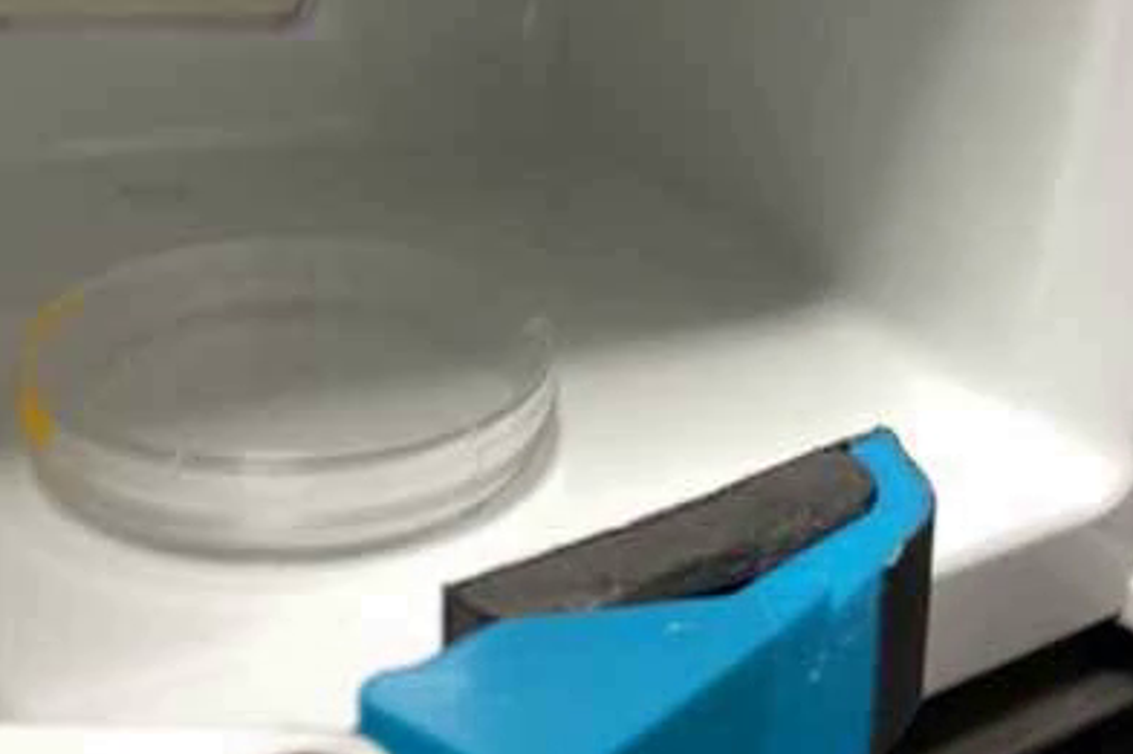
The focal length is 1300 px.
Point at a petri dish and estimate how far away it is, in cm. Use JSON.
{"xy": [232, 397], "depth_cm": 27.1}
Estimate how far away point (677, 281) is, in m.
0.364
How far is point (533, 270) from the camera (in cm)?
36.3
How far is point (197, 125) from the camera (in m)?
0.413
